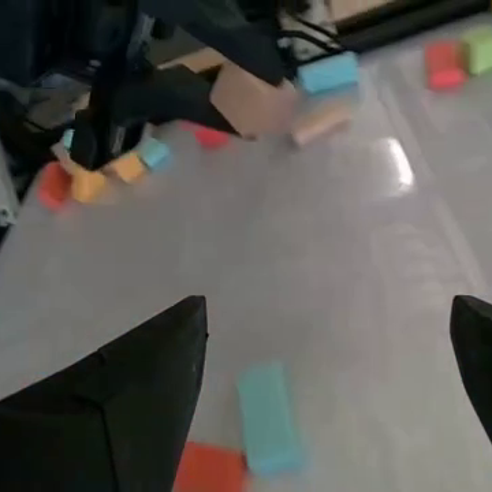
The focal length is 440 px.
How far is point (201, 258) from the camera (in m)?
0.40
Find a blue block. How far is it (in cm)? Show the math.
Location: (275, 455)
Edge pixels: (242, 424), (292, 414)
Span in the image = √((292 − 242)² + (424 − 414)²) = 51 px
Actual span ≈ 3.2 cm
Depth = focal length × actual span ÷ span in the image = 440 × 3.2 ÷ 51 = 27.6 cm
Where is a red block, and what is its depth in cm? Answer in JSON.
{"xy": [444, 69], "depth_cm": 43.4}
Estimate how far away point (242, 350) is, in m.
0.33
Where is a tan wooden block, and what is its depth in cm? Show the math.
Location: (332, 114)
Edge pixels: (291, 136), (349, 105)
Span in the image = √((349 − 291)² + (136 − 105)²) = 66 px
Actual span ≈ 7.1 cm
Depth = focal length × actual span ÷ span in the image = 440 × 7.1 ÷ 66 = 47.3 cm
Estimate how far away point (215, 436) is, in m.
0.29
